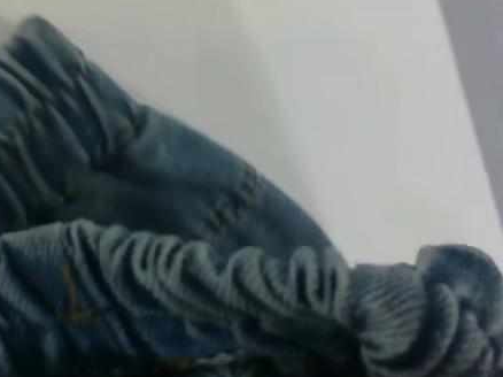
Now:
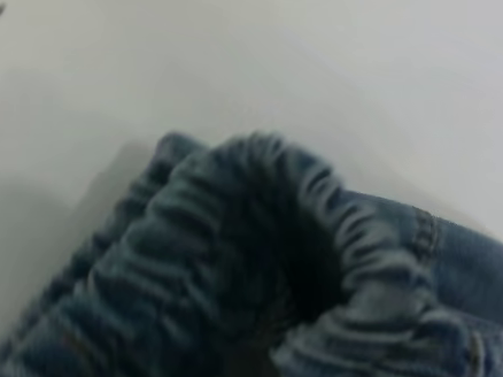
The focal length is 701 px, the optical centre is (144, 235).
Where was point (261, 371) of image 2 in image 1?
on the gripper
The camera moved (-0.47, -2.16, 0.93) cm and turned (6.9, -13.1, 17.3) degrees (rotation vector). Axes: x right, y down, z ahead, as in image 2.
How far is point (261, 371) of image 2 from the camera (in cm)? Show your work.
Same point in image 1: it moves with the camera, so can't triangulate
Depth by eye ≈ 11.6 cm
